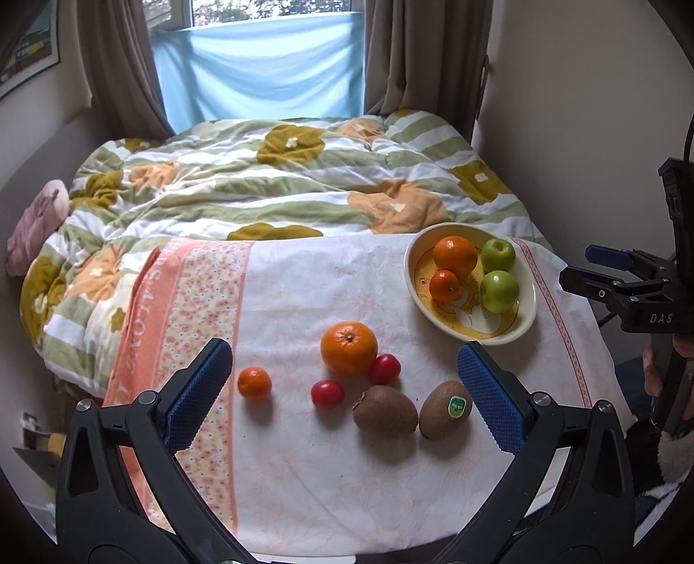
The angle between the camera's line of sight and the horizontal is 54°.
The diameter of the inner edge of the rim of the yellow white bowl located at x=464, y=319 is 7.4 inches.
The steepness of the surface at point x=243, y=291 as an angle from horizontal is 0°.
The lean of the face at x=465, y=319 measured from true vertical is 88°.
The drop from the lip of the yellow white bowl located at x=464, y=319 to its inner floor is 1.2 inches.
